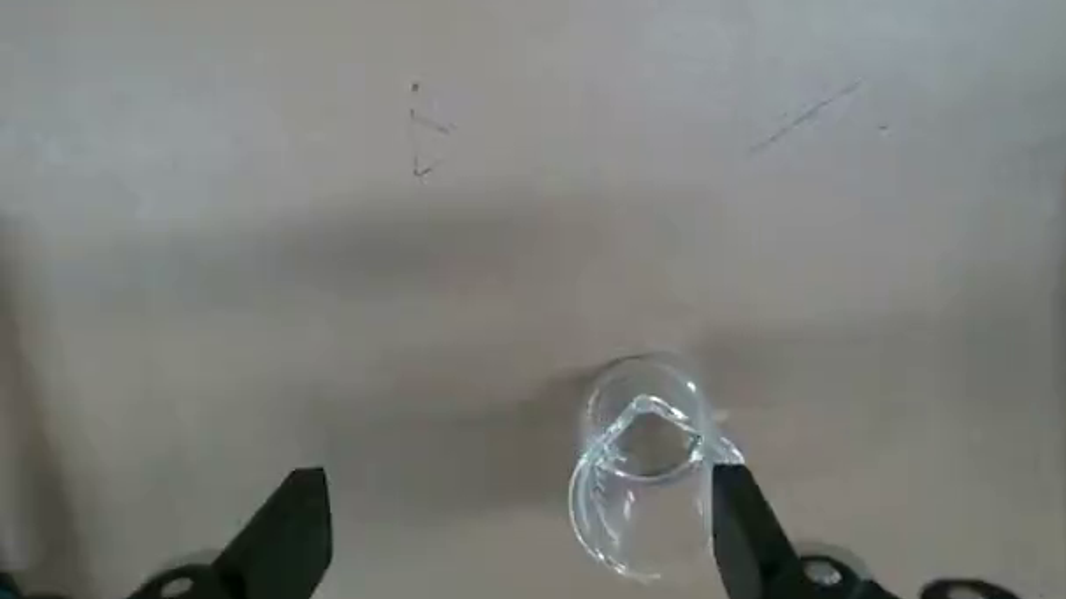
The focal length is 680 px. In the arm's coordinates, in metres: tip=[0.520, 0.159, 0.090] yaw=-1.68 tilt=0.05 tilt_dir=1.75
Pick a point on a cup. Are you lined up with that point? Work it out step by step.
Cup: pixel (640, 487)
Spot straight below the gripper: (552, 359)
Offset right in the picture ~ 0.031 m
Offset up in the picture ~ -0.048 m
Picture right, in the arm's axes = (cos(yaw), sin(yaw)) = (cos(-1.68), sin(-1.68)) = (-0.109, -0.994)
Picture up, in the arm's axes = (-sin(yaw), cos(yaw)) = (0.994, -0.109)
Move = offset right * picture right + offset up * picture up = 0.031 * (-0.109, -0.994) + (-0.048) * (0.994, -0.109) = (-0.051, -0.026) m
New position = tip + move = (0.520, 0.159) + (-0.051, -0.026) = (0.469, 0.133) m
Distance to move = sqrt((-0.051)**2 + (-0.026)**2) = 0.057 m
Lined up (within 0.02 m)? 0.057 >= 0.02, so no
